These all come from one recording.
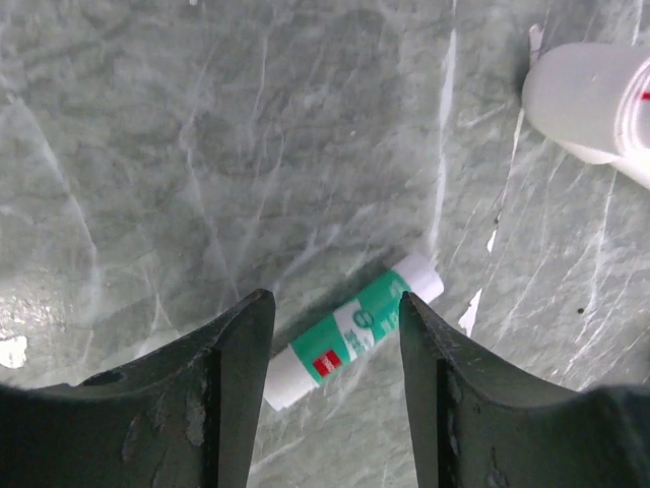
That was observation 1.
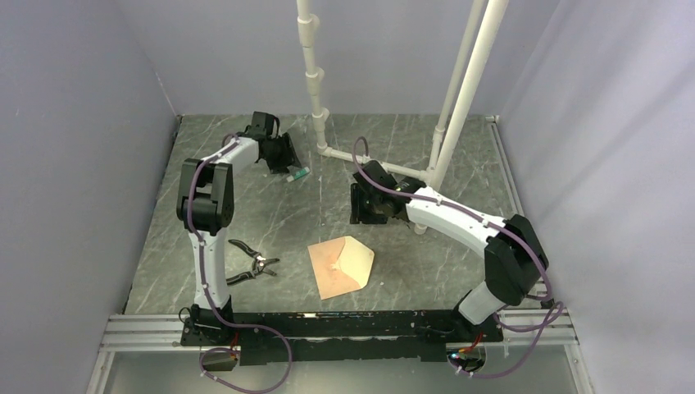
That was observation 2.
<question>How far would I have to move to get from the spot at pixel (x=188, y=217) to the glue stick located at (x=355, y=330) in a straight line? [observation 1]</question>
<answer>About 7.3 cm, straight-line.</answer>
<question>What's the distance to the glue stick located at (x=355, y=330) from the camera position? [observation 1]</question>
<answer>Close to 16.5 cm.</answer>
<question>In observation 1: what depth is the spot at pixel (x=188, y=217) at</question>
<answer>Approximately 13.8 cm.</answer>
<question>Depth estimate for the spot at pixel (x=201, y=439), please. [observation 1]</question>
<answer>Approximately 8.0 cm.</answer>
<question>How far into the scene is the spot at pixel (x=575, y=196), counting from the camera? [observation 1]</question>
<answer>Its depth is about 20.5 cm.</answer>
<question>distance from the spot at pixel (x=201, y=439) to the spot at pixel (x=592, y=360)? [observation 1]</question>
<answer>Around 27.5 cm, point to point.</answer>
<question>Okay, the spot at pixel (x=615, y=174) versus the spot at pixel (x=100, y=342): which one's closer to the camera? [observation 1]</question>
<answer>Looks like the spot at pixel (x=100, y=342).</answer>
